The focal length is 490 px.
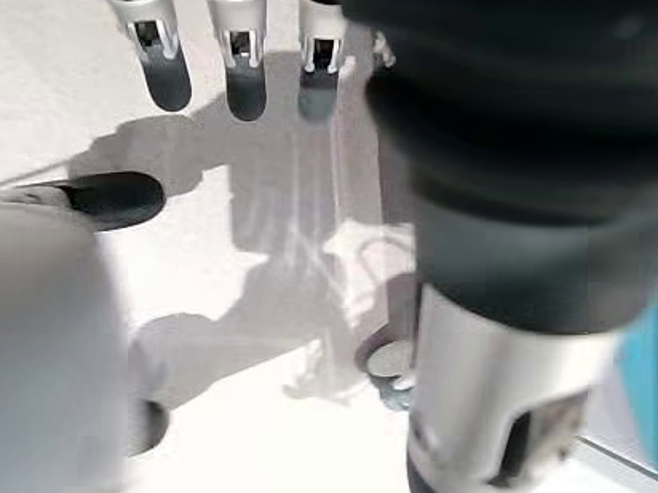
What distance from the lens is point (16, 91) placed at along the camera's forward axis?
22.16 inches

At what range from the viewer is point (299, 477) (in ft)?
2.413

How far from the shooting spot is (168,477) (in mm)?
655

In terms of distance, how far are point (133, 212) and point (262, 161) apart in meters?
0.193

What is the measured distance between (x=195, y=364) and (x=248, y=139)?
32.3 centimetres

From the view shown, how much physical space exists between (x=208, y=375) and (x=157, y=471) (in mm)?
142

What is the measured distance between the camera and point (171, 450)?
2.149 ft

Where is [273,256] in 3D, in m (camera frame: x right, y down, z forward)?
(-0.082, 0.013, 0.700)

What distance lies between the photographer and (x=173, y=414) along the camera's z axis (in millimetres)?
655

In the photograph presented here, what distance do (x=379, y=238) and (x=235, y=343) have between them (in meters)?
0.268

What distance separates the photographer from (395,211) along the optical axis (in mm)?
766

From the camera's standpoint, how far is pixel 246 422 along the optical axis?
2.288ft

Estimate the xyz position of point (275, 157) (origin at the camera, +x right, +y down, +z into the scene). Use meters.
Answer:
(-0.078, -0.128, 0.692)

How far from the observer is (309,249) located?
720mm

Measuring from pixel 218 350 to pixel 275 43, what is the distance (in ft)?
1.434

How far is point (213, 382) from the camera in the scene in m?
0.675

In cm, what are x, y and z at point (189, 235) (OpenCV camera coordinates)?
(-19.3, -1.6, 65.3)

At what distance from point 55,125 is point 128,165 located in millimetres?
98
